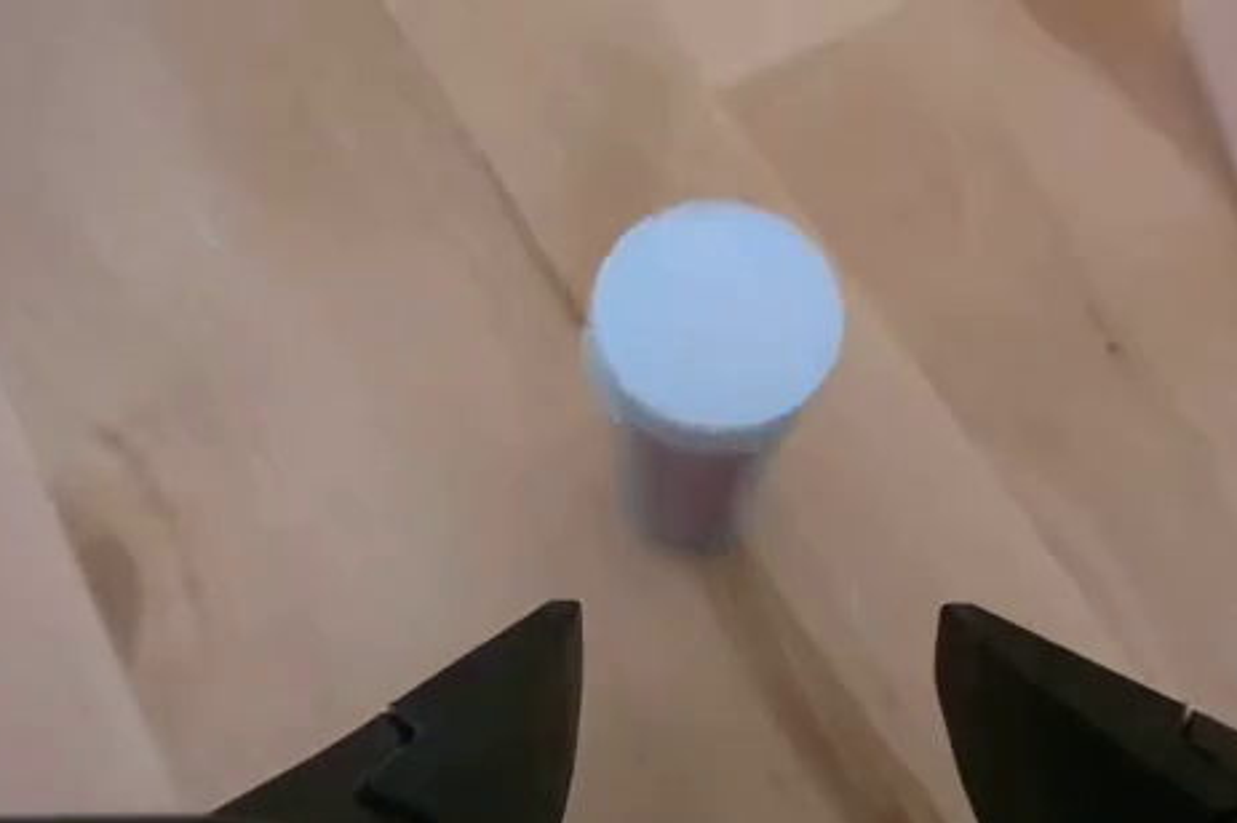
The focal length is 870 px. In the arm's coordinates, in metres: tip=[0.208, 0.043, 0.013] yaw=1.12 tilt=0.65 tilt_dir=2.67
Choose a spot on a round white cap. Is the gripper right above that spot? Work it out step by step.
Round white cap: at (714, 316)
Going straight down, the gripper lands at: (748, 663)
Gap right in the image ≈ -0.008 m
Gap up in the image ≈ 0.028 m
Image right, in the arm's axes = (cos(yaw), sin(yaw)) = (cos(1.12), sin(1.12)) = (0.436, 0.900)
Image up, in the arm's axes = (-sin(yaw), cos(yaw)) = (-0.900, 0.436)
Move = gap right × image right + gap up × image up = -0.008 × (0.436, 0.900) + 0.028 × (-0.900, 0.436) = (-0.029, 0.005) m
Goal = tip + move = (0.208, 0.043) + (-0.029, 0.005) = (0.179, 0.048) m
Length of the move = √((-0.029)² + 0.005²) = 0.029 m
Lined up (within 0.02 m)? 0.029 ≥ 0.02, so no
